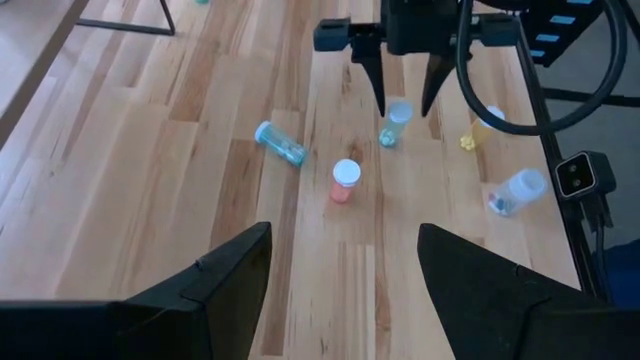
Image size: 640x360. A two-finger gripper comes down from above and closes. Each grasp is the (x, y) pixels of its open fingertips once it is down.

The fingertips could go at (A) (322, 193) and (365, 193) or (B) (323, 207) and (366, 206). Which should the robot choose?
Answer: A

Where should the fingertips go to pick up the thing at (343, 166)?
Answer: [[321, 177], [363, 191]]

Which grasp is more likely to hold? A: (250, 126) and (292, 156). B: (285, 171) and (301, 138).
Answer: B

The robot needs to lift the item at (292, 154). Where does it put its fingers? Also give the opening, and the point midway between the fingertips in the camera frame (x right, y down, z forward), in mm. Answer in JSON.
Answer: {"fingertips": [[272, 160], [292, 134]], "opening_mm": 44, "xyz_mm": [-48, -43, 391]}

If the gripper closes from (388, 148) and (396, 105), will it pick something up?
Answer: Yes

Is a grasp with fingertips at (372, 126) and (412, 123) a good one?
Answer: Yes

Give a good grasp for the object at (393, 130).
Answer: [[374, 125], [411, 127]]

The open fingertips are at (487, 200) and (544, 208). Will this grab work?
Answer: Yes

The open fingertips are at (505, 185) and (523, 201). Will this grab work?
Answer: No

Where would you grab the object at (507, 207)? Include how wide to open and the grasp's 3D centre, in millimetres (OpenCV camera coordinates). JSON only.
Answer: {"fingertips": [[499, 165], [532, 226]], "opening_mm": 76, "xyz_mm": [214, 13, 357]}

